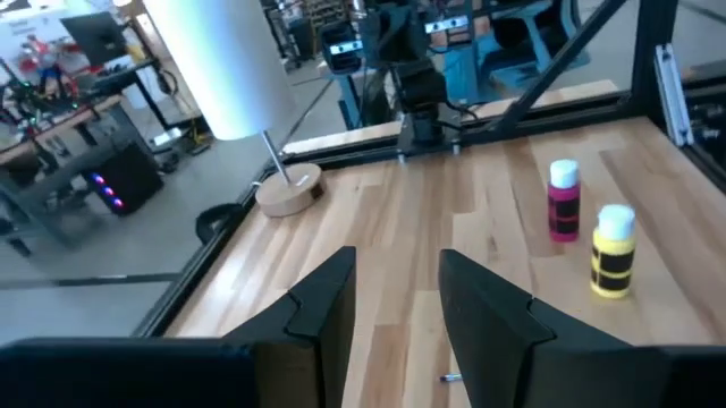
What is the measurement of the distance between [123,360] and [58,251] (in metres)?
4.001

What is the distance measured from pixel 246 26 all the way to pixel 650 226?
1.924 ft

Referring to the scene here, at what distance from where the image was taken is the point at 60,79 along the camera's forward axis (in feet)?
11.409

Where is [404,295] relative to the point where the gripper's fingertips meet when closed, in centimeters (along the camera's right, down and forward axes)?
(3.8, 8.9, 34.1)

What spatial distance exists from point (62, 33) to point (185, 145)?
5.194 feet

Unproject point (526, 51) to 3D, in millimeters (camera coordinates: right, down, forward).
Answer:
(775, -746, 1750)

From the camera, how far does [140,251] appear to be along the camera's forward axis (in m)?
2.655

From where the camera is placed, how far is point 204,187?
3.242m

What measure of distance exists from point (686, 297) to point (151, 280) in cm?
256.8

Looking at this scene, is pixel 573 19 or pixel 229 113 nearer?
pixel 229 113

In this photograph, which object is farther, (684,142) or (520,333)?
(684,142)

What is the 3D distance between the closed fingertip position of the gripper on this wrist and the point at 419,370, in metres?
0.297

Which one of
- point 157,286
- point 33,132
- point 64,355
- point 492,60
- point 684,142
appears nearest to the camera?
point 64,355

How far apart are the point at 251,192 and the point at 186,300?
0.891 feet

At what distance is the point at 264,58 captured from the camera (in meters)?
0.562

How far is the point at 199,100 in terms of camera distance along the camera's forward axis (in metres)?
0.581

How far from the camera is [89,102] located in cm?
343.9

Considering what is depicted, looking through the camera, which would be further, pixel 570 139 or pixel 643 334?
pixel 570 139

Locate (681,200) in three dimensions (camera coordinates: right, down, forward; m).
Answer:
(0.381, -0.008, 0.438)

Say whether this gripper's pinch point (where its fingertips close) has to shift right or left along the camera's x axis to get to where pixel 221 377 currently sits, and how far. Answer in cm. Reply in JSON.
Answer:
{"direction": "left", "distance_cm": 2.4}

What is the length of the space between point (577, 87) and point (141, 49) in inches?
178.31

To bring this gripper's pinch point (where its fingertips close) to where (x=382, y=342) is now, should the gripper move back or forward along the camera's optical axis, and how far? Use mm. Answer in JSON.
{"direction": "forward", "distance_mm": 294}

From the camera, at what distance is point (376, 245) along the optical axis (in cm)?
54.2

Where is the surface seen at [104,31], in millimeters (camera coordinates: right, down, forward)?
(-2586, -1748, 3609)

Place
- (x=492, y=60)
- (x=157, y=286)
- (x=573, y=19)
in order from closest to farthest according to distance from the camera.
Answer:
(x=573, y=19), (x=492, y=60), (x=157, y=286)

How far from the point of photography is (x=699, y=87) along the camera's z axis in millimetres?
586

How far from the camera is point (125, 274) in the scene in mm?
2439
